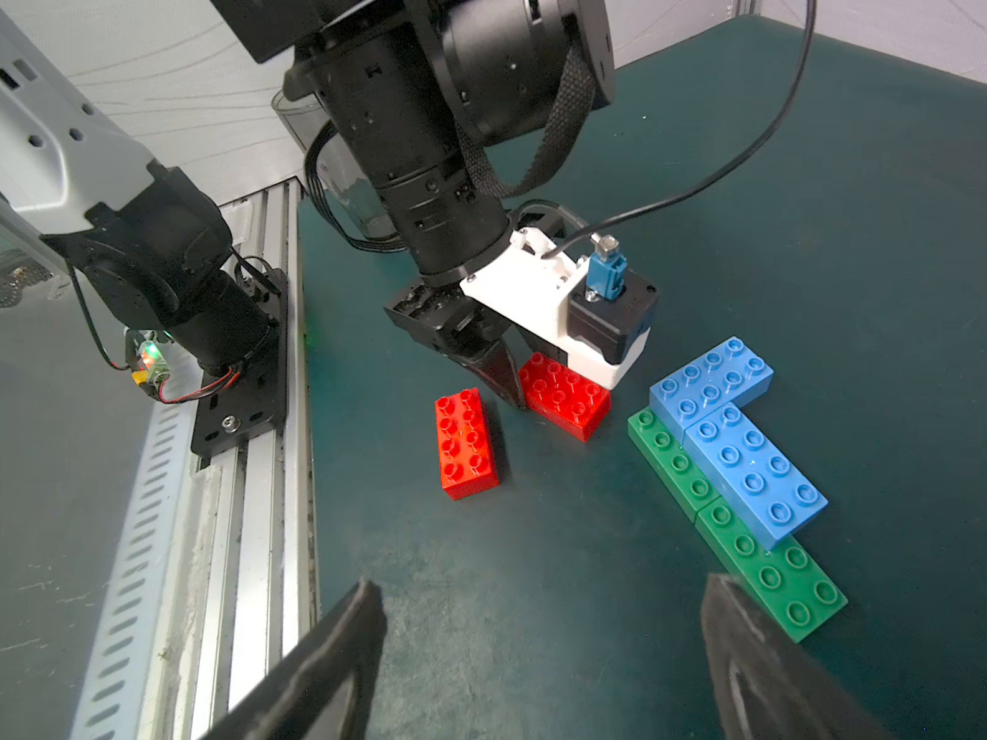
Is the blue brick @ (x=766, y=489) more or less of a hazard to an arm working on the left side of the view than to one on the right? less
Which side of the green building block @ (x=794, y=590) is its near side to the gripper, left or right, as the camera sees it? left
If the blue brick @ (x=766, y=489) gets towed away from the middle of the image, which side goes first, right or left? right
